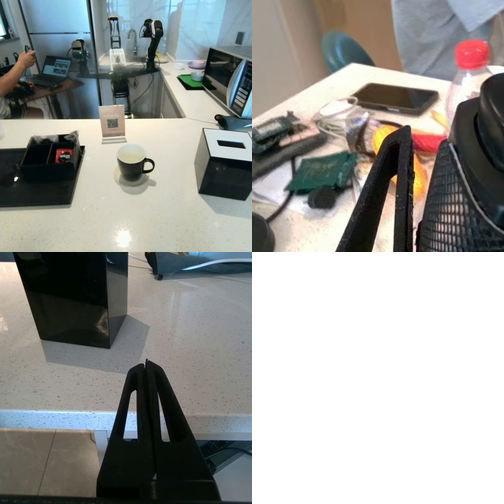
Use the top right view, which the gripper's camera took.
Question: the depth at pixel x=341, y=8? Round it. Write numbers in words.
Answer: Two hundred nineteen centimetres.

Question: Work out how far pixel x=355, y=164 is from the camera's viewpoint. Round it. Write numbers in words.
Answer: Fifty-seven centimetres.

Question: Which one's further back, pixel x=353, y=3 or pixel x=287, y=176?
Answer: Pixel x=353, y=3.

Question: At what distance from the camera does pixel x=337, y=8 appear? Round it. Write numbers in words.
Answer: Two hundred twenty centimetres.

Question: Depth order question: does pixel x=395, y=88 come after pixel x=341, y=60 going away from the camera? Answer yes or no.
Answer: No.

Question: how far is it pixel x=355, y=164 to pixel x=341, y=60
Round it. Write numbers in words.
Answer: Sixty-five centimetres.

